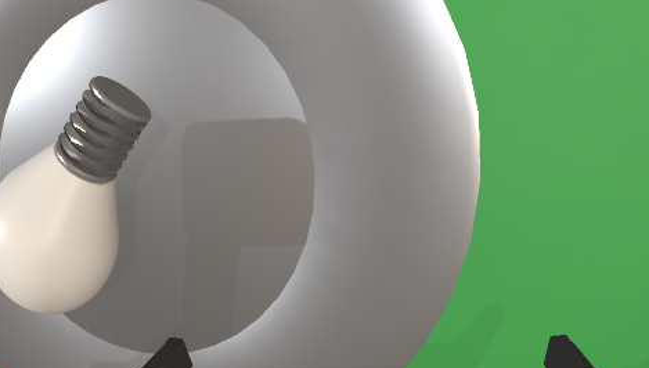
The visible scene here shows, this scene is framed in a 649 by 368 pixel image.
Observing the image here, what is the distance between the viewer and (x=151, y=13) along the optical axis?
91 mm

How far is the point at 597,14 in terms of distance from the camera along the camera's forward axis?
9.4 centimetres

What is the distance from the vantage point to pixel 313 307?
102 mm

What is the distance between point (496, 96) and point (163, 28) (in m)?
0.09

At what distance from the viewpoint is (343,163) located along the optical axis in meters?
0.10

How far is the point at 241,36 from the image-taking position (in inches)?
3.65

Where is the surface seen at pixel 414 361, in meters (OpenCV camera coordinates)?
(0.028, 0.058, 0.116)

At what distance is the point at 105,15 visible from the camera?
9.0 centimetres

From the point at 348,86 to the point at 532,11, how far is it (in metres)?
0.06

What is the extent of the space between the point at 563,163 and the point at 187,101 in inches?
4.25

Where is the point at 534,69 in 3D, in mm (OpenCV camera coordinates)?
(58, -35, 98)

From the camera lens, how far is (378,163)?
93 millimetres

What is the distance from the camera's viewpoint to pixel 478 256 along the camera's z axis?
109 millimetres

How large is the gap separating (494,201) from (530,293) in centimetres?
3.6

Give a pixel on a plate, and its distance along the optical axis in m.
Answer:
(237, 172), 0.099 m

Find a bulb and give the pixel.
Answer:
[65, 206]
